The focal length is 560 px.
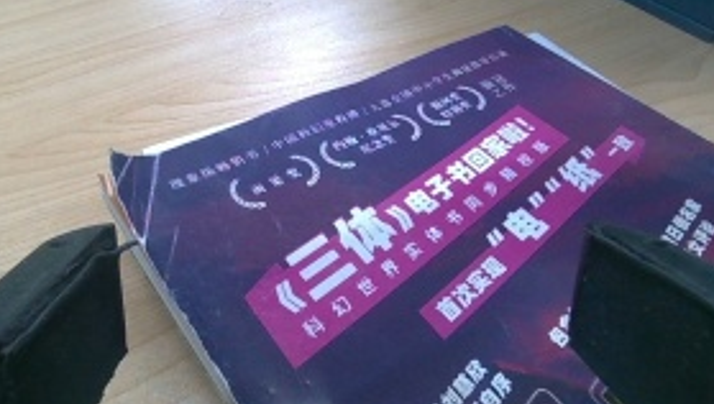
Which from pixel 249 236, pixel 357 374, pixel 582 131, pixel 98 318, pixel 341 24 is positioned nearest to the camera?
pixel 98 318

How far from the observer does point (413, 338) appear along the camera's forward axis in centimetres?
14.3

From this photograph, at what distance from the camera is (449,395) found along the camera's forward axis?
0.441ft

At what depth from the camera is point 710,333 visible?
0.070 meters

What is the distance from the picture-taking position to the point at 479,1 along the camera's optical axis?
0.317 meters

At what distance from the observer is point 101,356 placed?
0.278ft

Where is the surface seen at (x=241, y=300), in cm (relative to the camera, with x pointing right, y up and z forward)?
(-3.0, -2.6, 14.2)

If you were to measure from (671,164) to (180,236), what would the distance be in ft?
0.551

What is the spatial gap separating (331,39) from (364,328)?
17.7 cm

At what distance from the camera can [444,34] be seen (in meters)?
0.290

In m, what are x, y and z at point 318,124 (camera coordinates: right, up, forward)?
(-0.014, 0.027, 0.192)

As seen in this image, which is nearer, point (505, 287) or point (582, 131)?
point (505, 287)

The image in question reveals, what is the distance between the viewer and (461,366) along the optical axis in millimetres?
140

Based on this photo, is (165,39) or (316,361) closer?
(316,361)

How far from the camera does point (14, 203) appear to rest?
0.616 feet

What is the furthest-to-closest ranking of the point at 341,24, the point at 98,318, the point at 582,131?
the point at 341,24, the point at 582,131, the point at 98,318

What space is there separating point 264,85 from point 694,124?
18.7 cm

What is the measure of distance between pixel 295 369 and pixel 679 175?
151mm

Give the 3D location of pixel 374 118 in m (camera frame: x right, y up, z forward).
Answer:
(0.006, 0.029, 0.199)

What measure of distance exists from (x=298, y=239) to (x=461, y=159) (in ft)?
0.218

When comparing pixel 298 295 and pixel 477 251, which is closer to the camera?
pixel 298 295

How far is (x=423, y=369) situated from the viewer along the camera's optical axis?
0.138 metres

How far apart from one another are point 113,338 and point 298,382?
0.053m
